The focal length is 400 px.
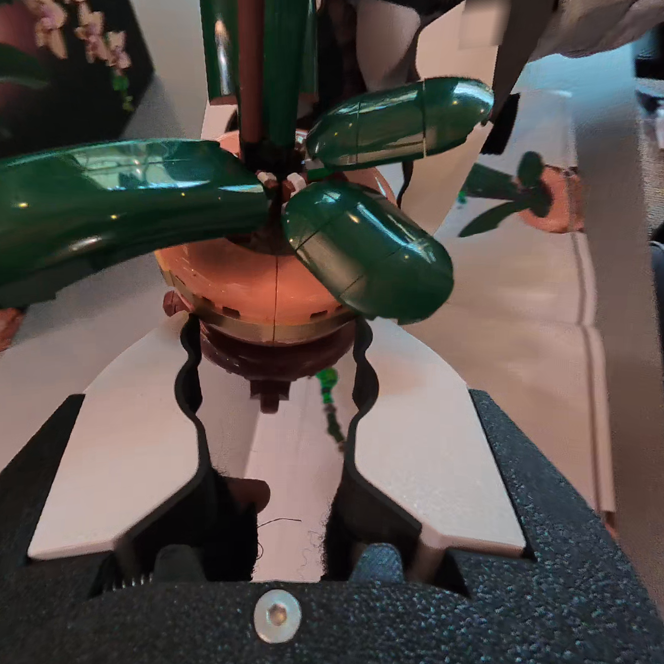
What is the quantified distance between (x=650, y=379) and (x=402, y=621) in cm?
24.7

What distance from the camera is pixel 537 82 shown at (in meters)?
0.332

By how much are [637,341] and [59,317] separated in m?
0.341

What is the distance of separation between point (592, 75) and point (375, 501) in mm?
395

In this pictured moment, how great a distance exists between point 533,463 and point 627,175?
11.72 inches

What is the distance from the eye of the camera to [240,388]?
0.221m

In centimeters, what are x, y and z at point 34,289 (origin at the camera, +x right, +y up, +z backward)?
(-5.5, 0.8, -6.6)

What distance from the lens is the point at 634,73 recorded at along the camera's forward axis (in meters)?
0.340

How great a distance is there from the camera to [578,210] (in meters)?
0.284

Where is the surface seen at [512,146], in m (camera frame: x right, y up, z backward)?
(0.122, 0.130, -0.305)

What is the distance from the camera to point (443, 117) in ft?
0.323

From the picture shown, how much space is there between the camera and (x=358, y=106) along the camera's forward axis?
0.104 metres

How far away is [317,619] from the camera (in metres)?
0.049

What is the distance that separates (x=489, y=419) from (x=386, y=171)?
190mm

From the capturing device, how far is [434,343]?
0.783 ft

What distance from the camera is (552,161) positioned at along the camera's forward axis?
301mm

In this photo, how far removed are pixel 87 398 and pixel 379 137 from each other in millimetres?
93

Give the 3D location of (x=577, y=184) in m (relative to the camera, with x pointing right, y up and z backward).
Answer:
(0.158, 0.097, -0.293)
